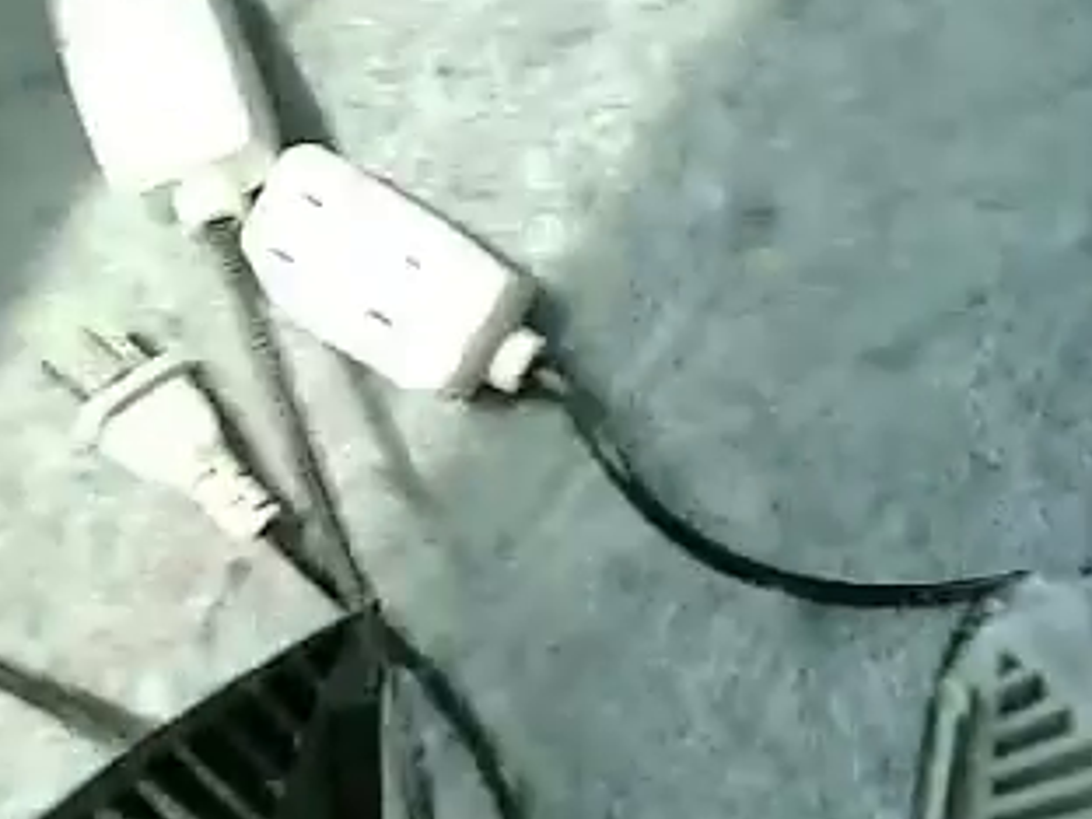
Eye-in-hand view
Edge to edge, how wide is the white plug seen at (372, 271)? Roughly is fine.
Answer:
31 mm
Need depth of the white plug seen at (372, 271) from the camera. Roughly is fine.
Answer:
285 mm
